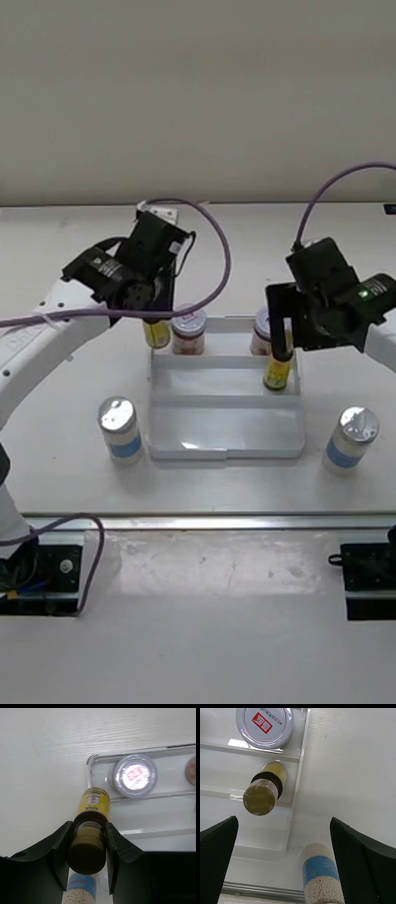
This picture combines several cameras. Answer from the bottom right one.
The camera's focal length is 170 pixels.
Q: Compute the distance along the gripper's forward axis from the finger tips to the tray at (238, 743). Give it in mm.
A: approx. 164 mm
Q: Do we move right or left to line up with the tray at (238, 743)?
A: left
